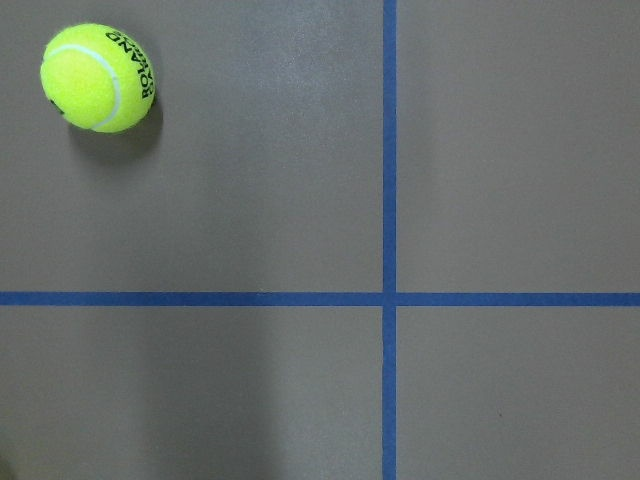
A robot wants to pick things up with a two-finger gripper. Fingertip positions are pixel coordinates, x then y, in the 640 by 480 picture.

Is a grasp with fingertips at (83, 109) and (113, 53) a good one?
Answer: No

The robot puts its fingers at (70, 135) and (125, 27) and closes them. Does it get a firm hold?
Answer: Yes

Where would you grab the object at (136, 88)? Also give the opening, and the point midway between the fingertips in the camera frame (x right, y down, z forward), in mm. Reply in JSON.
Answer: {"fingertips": [[59, 132], [149, 35]], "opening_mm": 89, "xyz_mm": [-144, -103, 308]}

